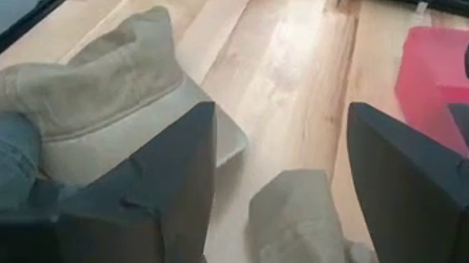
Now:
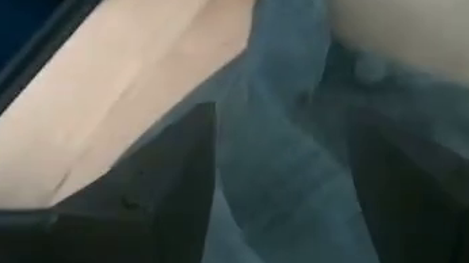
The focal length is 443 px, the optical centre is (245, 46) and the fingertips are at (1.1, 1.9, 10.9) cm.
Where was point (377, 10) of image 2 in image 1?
[71, 153]
